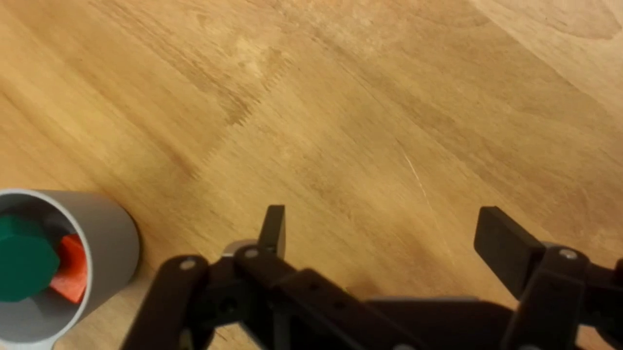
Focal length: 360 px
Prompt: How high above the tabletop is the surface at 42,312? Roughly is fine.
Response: 32 mm

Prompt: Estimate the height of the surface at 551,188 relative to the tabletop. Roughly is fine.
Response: 0 mm

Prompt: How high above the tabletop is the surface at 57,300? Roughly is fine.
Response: 18 mm

